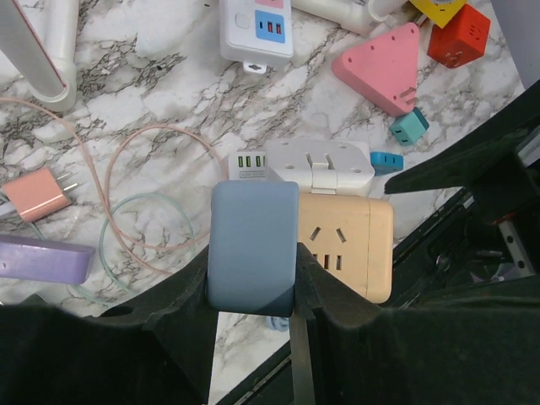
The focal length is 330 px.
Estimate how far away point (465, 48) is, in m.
0.50
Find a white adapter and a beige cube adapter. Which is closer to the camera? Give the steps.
White adapter: pixel (256, 27), depth ≈ 35.2 cm
Beige cube adapter: pixel (348, 231), depth ≈ 17.3 cm
Compare the depths: 17.3 < 35.2
Closer to the camera: beige cube adapter
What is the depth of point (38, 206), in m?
0.32
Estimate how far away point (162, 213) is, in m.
0.39
